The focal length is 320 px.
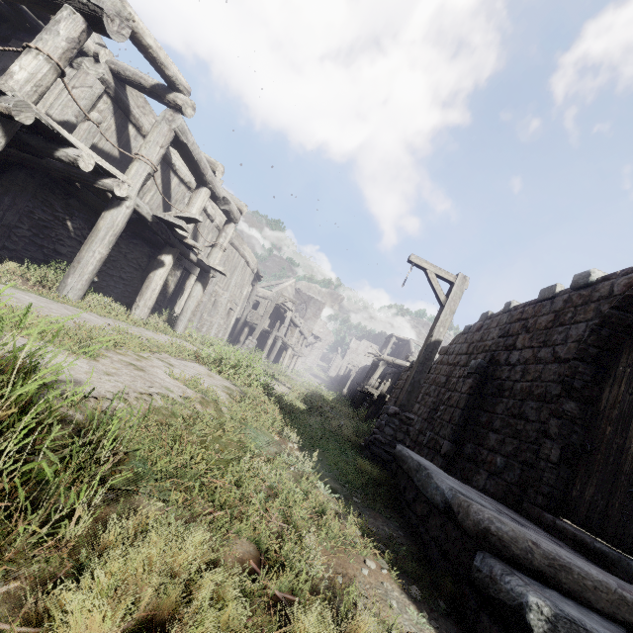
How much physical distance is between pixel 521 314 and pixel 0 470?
31.4 ft

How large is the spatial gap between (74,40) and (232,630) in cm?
745

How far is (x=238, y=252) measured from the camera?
18.1 metres

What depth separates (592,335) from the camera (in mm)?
5727

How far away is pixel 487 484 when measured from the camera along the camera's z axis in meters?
6.52

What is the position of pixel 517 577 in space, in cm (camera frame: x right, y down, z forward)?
(141, 183, 222)

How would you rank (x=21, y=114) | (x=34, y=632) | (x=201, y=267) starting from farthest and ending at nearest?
(x=201, y=267) > (x=21, y=114) > (x=34, y=632)

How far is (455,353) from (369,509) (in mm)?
8387

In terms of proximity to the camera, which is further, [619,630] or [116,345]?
[116,345]

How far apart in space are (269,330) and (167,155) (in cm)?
1693

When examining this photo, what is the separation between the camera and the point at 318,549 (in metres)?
2.23

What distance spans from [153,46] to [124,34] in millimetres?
1202

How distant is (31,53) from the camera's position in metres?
4.56

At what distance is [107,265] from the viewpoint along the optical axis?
967cm

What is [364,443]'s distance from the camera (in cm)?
727

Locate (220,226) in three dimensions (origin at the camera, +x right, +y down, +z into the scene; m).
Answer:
(-4.57, -4.29, 15.01)

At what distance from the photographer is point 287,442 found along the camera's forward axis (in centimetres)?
457

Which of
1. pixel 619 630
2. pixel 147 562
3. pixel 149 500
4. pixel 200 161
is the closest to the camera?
pixel 147 562

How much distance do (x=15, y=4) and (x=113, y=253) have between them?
560 centimetres

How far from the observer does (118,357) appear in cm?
386

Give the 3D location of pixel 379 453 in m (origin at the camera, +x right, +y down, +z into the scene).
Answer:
(1.32, 2.89, 6.67)

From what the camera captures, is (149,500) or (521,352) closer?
(149,500)

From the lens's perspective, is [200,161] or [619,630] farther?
[200,161]
